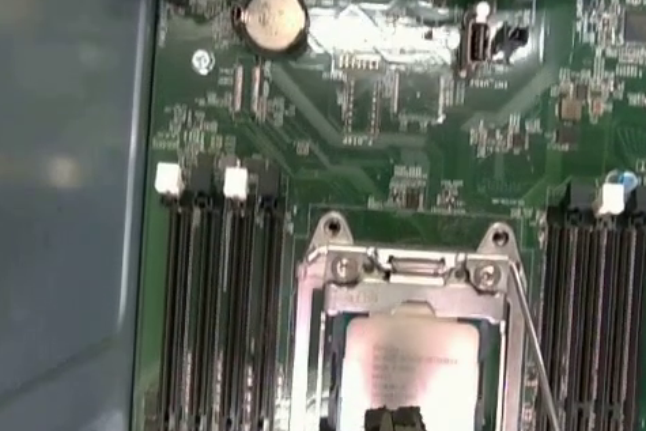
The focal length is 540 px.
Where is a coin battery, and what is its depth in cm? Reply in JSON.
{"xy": [269, 15], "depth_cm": 17.3}
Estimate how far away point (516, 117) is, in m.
0.181
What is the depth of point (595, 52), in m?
0.181
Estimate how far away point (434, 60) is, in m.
0.180
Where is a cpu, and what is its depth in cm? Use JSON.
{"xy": [412, 362], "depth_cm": 17.1}
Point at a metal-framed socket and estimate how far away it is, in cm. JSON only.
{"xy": [310, 339], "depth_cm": 17.7}
